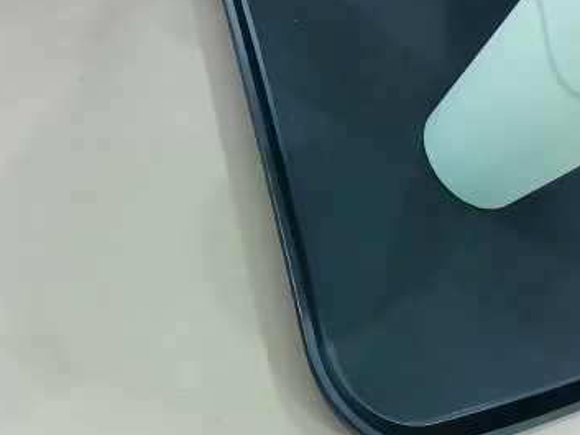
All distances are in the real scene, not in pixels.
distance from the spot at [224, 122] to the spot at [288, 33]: 2.8 inches
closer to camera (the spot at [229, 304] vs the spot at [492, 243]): the spot at [229, 304]
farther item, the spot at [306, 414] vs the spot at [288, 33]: the spot at [288, 33]
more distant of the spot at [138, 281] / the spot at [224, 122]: the spot at [224, 122]
